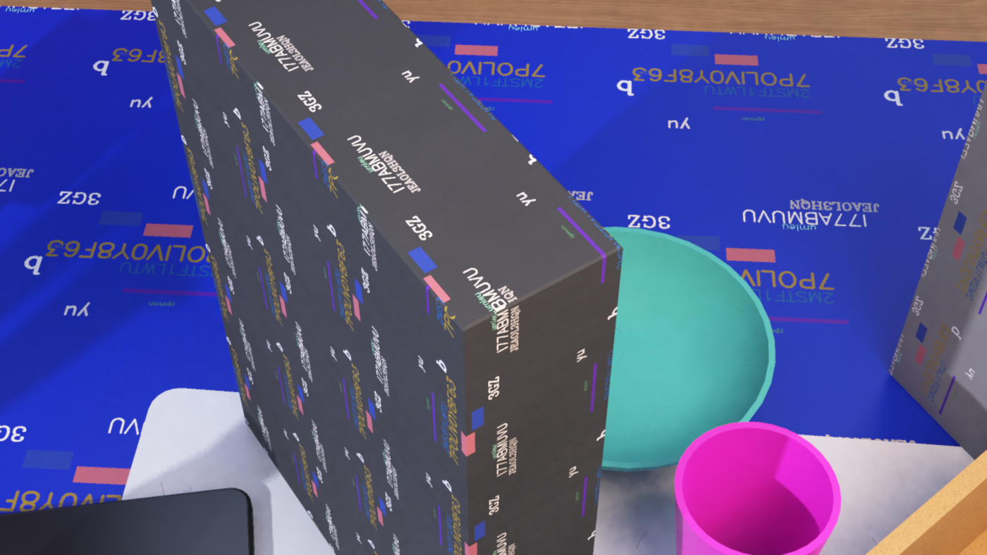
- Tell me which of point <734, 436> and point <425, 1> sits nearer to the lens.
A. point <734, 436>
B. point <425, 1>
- A
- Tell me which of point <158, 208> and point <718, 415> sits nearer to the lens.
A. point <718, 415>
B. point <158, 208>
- A
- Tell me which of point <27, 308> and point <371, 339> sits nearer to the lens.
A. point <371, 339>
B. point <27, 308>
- A
